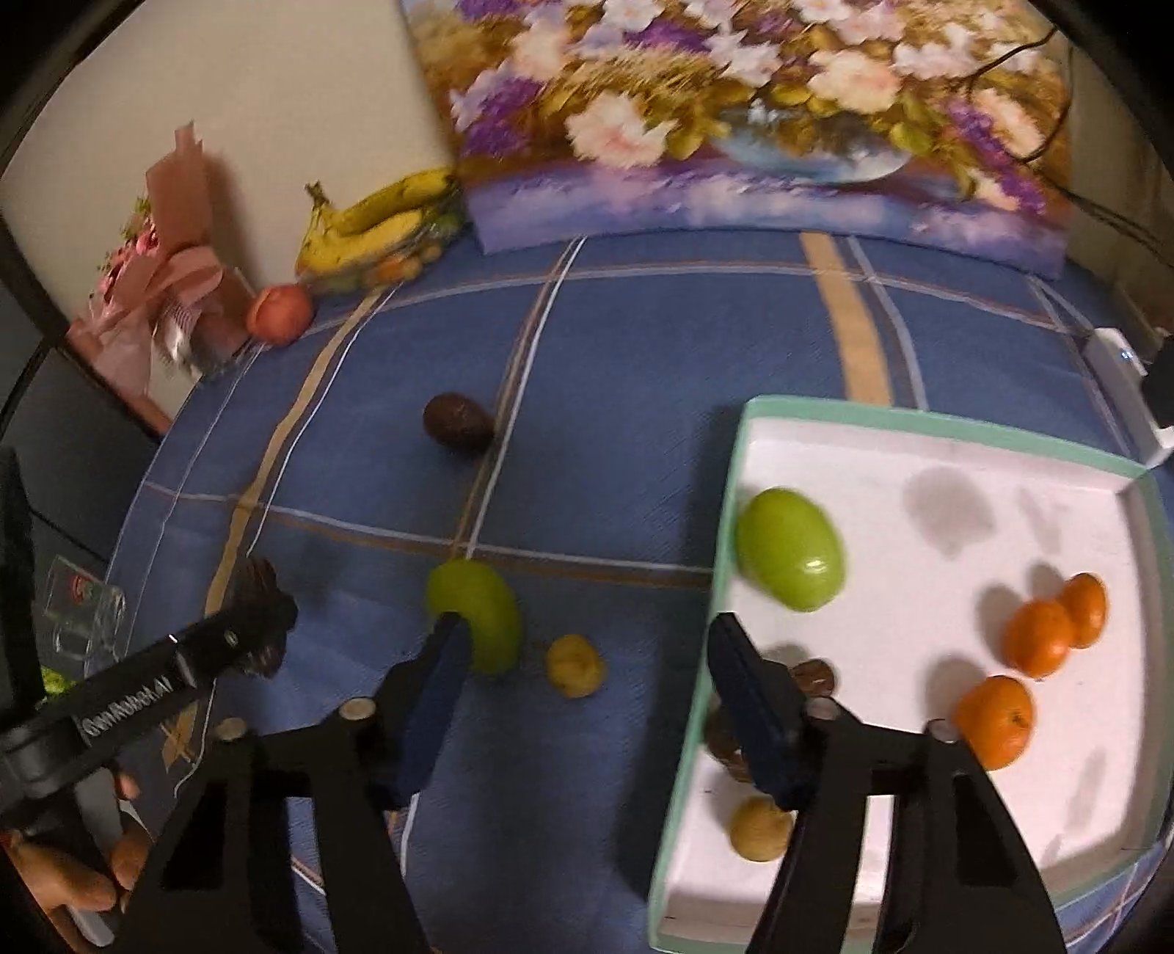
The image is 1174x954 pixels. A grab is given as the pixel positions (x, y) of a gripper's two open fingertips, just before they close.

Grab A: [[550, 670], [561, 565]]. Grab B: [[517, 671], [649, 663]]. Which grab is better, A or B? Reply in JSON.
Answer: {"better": "B", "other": "finger_hits_object"}

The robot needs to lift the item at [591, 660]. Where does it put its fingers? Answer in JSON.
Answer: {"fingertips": [[533, 673], [631, 661]]}

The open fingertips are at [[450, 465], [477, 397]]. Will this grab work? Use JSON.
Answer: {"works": true}

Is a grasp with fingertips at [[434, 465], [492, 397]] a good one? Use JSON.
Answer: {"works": true}

